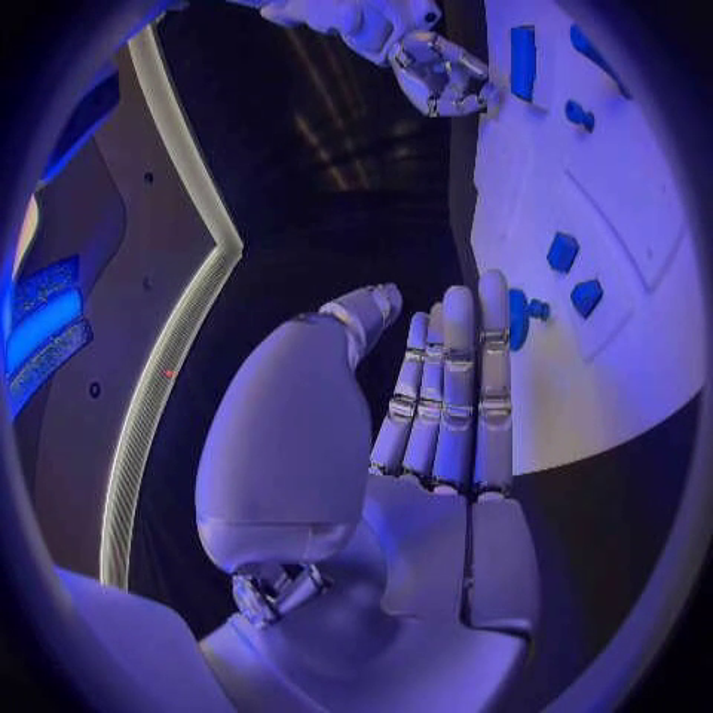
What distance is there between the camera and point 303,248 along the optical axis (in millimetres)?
1080

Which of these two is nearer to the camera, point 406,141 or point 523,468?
point 523,468

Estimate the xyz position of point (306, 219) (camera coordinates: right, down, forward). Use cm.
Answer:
(-34.4, -72.3, 119.5)

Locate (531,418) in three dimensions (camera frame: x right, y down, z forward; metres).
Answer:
(0.183, 0.053, 0.164)

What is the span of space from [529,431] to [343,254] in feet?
3.20

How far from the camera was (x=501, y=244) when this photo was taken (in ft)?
0.69

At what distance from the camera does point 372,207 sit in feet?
3.48

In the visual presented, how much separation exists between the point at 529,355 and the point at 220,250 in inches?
61.59

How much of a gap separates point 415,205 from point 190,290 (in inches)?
55.05

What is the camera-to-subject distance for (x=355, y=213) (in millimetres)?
1106

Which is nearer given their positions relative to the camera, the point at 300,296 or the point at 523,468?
the point at 523,468

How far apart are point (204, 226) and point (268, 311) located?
0.71m

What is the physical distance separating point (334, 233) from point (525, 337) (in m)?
1.09

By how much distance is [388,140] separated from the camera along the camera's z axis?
73.7 cm

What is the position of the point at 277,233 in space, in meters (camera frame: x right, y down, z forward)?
(-0.567, -0.676, 1.238)

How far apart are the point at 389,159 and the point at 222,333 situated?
1.16 metres

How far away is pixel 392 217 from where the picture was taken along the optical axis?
101.5 centimetres

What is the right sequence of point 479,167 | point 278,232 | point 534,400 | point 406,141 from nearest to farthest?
point 534,400 → point 479,167 → point 406,141 → point 278,232

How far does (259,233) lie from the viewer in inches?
52.08

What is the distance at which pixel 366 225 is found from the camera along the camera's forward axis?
1038 mm

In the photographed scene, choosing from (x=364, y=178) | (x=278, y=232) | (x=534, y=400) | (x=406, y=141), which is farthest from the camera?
(x=278, y=232)

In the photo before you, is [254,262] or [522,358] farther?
[254,262]

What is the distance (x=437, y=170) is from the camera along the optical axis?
2.504 feet
